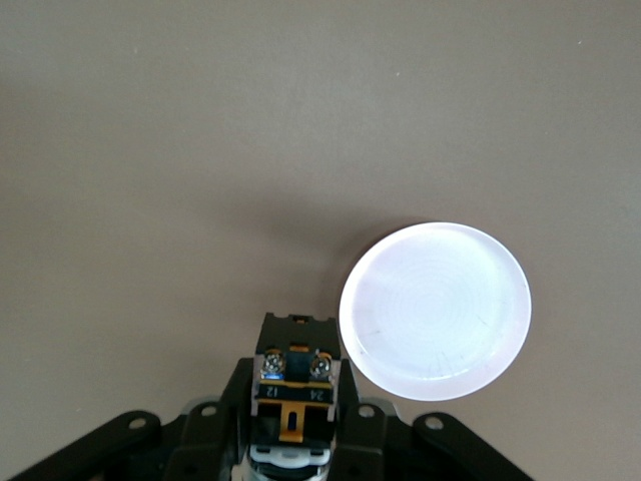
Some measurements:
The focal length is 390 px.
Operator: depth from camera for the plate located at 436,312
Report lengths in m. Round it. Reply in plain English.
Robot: The estimated depth of the plate located at 436,312 from the camera is 0.39 metres.
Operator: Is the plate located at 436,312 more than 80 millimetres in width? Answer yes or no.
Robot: yes
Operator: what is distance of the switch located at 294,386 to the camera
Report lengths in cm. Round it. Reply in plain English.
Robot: The distance from the camera to the switch located at 294,386 is 12 centimetres.
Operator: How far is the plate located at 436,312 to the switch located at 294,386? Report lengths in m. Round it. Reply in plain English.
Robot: Measured in 3D, the distance from the plate located at 436,312 to the switch located at 294,386 is 0.29 metres.
